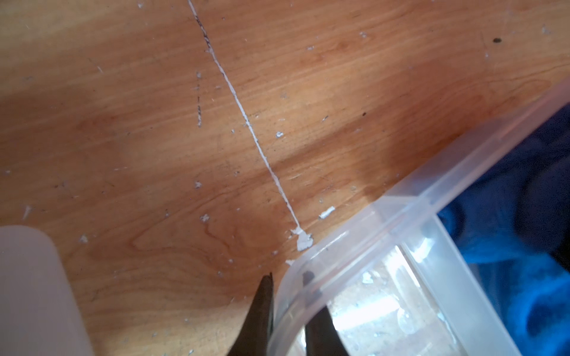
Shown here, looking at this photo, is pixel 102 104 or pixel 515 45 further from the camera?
pixel 515 45

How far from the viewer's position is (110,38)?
115 millimetres

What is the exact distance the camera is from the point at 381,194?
0.403 ft

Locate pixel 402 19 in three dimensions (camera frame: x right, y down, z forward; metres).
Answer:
(0.076, -0.095, 0.133)

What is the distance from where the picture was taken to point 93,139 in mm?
110

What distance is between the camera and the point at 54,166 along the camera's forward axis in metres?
0.107

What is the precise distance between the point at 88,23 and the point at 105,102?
1.78 inches

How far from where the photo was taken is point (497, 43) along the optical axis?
13.9 cm

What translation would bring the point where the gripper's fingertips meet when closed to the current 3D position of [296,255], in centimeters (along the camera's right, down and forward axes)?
(0.5, -0.5, 2.0)

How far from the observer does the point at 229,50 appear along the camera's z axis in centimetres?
12.1

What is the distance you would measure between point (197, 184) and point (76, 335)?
9.3cm

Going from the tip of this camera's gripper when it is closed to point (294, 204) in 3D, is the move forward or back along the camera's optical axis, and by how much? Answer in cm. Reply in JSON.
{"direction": "forward", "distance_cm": 2.2}

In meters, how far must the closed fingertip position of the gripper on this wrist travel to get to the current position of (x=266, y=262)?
0.022

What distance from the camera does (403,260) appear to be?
0.118 metres

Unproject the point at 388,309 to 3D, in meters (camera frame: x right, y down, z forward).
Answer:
(0.059, 0.076, 0.117)

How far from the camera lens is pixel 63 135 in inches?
4.29

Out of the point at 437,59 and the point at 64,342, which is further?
the point at 437,59

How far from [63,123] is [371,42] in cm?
18.7

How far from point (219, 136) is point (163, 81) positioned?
44 millimetres

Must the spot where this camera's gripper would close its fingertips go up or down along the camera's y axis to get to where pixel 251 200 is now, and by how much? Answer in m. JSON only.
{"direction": "up", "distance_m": 0.035}

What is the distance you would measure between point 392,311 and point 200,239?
118 millimetres

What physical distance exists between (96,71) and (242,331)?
0.147m

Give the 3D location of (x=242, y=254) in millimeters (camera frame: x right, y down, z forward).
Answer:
(-26, 44, 113)

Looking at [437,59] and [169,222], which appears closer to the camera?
[169,222]

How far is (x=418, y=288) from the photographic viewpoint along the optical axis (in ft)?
0.389
